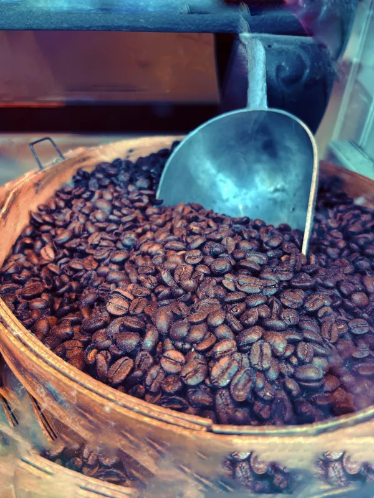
Compare the depth of the roasted coffee bean near <242, 384> and the spot at pixel <182, 150>. Which is farther?
=> I'd go with the spot at pixel <182, 150>.
Can you tell how far the silver scoop near <248, 160> is from the camera in meters?
=> Approximately 0.326 metres.
Range to the spot at pixel <25, 15> in meters?
=> Approximately 0.223 metres.
The scoop handle near <255, 71> and the roasted coffee bean near <242, 384>: distance in meters?
=> Roughly 0.172 metres in a straight line.
I need to know which is nearer the camera, the scoop handle near <255, 71> or the spot at pixel <24, 409>.
=> The spot at pixel <24, 409> is nearer the lens.
How far is the spot at pixel <235, 131> from where the picture was taken in meters?
=> It's about 0.321 metres away.
how far is it the silver scoop near <248, 160> to the spot at pixel <25, 15>
I need it in meters.
=> Looks like 0.154 metres.
If you stretched a string from the spot at pixel <24, 409> straight to the spot at pixel <235, 131>, how long would it be in meters?
=> roughly 0.195 metres
